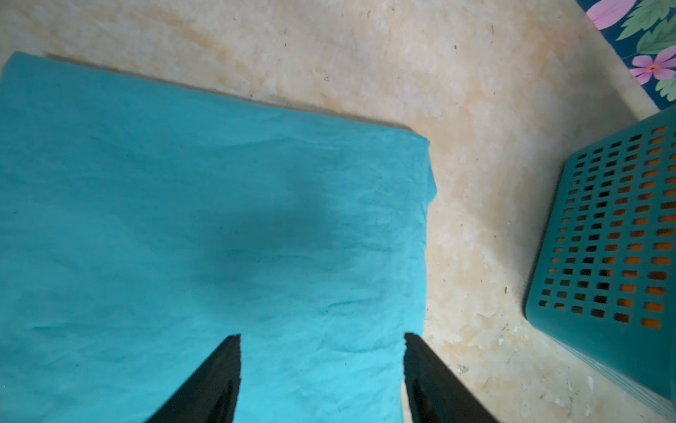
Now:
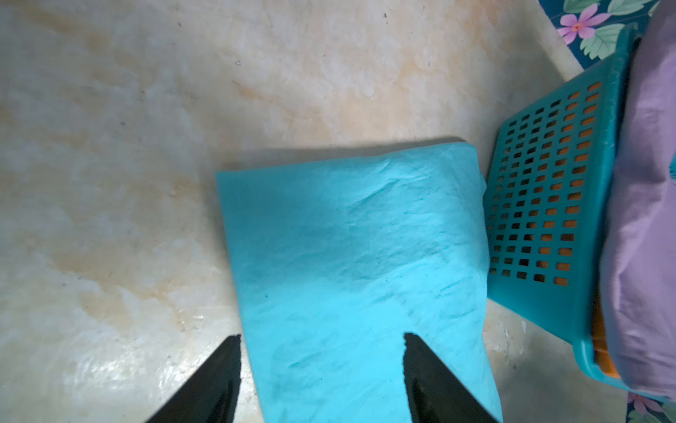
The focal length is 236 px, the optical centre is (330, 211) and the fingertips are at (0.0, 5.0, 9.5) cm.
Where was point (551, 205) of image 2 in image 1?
[634, 240]
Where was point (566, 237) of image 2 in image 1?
[656, 275]
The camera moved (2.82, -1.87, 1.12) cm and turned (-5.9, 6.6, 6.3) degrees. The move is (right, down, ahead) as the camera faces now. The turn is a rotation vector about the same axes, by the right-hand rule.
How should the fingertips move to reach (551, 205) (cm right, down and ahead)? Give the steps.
Match in image 1: (634, 240)
Lens distortion: small
Without the rotation = (634, 240) rotated by (5.9, -6.6, -6.3) degrees = (571, 186)
Shift in x = 571 - 551 = 20 px
Pixels from centre = 571 - 330 = 241 px
Depth = (focal length · move right - pixels from centre · move ahead) / shift = (236 · 2.82 - 241 · 1.12) / 20 = (665.52 - 269.92) / 20 = 395.6 / 20 = 19.8 cm
Right of the camera = (x - centre x) · depth / focal length = (551 - 330) · 19.8 / 236 = 18.5 cm
Down from the camera = (y - centre y) · depth / focal length = (205 - 211) · 19.8 / 236 = -0.5 cm
From the fingertips = (right, down, depth) - fingertips = (18.5, -0.5, 19.8) - (0.0, 5.0, 9.5) = (18.5, -5.5, 10.3) cm
Would the fingertips close on that exact spot? no
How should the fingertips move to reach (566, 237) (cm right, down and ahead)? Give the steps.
Match in image 1: (656, 275)
Lens distortion: small, but non-square pixels can throw off triangulation
Depth by eye ≈ 17.9 cm
Right of the camera = (x - centre x) · depth / focal length = (566 - 330) · 17.9 / 236 = 17.9 cm
Down from the camera = (y - centre y) · depth / focal length = (237 - 211) · 17.9 / 236 = 2.0 cm
From the fingertips = (right, down, depth) - fingertips = (17.9, 2.0, 17.9) - (0.0, 5.0, 9.5) = (17.9, -3.0, 8.4) cm
Would the fingertips close on that exact spot? no
